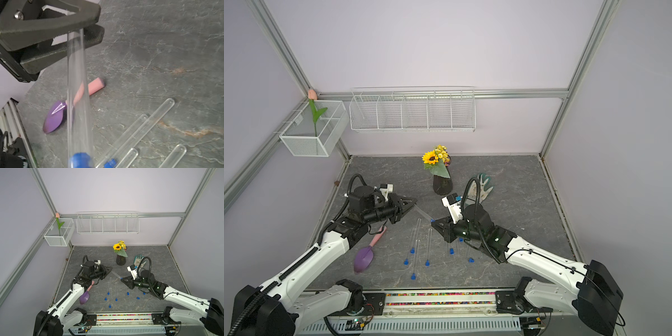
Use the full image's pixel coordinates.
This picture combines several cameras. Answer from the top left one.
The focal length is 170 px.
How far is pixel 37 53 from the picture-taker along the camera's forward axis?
14.6 centimetres

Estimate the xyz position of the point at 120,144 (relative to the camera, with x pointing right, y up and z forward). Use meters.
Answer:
(0.013, -0.102, 0.319)

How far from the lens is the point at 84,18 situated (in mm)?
129

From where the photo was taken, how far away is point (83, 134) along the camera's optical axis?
0.10 metres

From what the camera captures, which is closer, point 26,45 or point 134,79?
point 26,45

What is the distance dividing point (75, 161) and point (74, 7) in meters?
0.11

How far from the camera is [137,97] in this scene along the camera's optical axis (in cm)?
35.8

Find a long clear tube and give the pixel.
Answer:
(78, 98)

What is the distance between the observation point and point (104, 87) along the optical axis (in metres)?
0.41

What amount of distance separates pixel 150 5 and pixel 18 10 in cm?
42.1

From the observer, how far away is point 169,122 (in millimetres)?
308

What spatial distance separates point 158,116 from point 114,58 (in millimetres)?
186

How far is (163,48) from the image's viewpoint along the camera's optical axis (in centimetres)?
39.2

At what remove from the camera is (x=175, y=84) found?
1.108 ft

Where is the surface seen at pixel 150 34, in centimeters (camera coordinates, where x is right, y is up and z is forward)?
(8.5, 10.9, 43.3)

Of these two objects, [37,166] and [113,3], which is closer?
[37,166]

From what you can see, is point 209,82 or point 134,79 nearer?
point 209,82

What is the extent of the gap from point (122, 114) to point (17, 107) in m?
0.41
